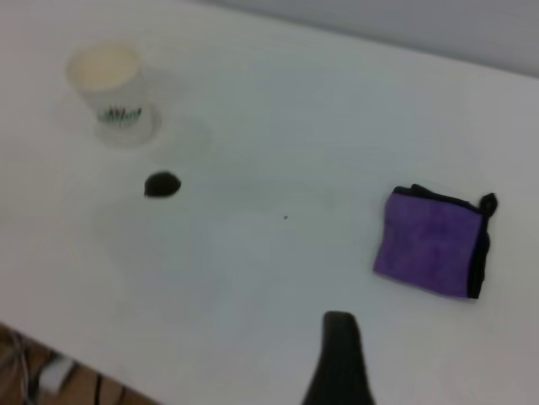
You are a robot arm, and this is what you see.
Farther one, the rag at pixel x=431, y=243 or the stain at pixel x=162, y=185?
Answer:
The stain.
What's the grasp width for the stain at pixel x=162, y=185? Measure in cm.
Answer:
5cm.
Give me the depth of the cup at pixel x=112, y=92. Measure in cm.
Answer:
59cm.
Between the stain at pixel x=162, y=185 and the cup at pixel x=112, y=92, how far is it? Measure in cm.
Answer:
13cm.
